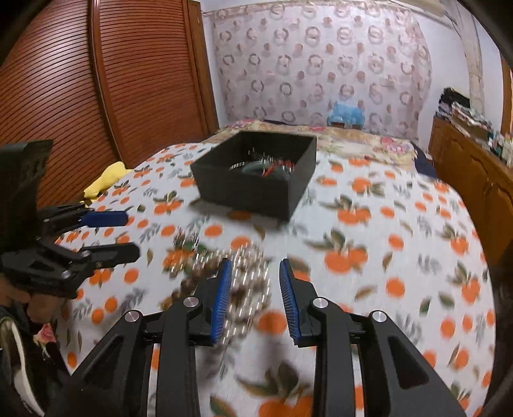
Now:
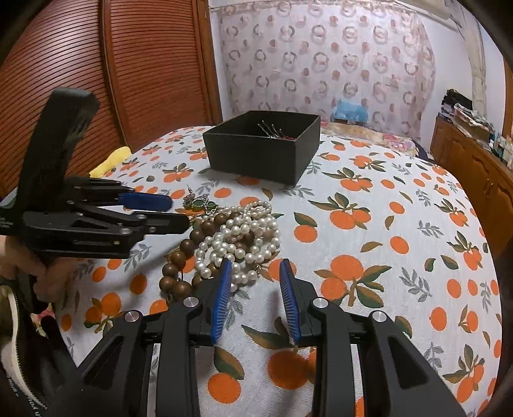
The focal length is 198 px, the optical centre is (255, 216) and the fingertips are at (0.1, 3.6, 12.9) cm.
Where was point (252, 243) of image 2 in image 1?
[243, 295]
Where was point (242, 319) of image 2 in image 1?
[235, 371]
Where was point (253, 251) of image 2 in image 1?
[244, 304]
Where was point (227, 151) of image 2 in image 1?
[217, 184]
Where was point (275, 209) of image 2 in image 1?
[267, 252]
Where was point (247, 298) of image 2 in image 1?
[239, 352]
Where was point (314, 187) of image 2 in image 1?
[309, 222]
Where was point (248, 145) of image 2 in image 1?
[238, 180]
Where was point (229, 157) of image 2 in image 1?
[219, 191]
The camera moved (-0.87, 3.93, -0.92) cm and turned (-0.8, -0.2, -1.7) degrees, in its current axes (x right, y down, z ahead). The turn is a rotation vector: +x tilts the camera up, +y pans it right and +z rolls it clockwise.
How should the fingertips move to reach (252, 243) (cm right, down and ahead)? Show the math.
Match in image 1: (243, 295)
Lens distortion: too large to triangulate
Depth by eye: about 15.7 cm
Right of the camera = (x - centre x) * depth / focal length = (252 - 255) * 15.7 / 198 = -0.2 cm
Down from the camera = (y - centre y) * depth / focal length = (243 - 216) * 15.7 / 198 = 2.1 cm
Offset = (right, down, depth) - fingertips = (-0.2, 2.1, 15.7) - (0.1, 3.6, 12.9) = (-0.3, -1.5, 2.8) cm
Would the fingertips close on that exact spot? no
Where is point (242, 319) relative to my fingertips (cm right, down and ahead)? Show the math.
Match in image 1: (235, 371)
Lens distortion: too large to triangulate
Depth by eye: about 12.1 cm
Right of the camera: about -0.9 cm
Down from the camera: about 7.0 cm
Offset = (right, down, depth) - fingertips = (-0.9, 7.0, 12.1) - (0.1, 3.6, 12.9) = (-1.0, 3.4, -0.8) cm
Would the fingertips close on that exact spot? no
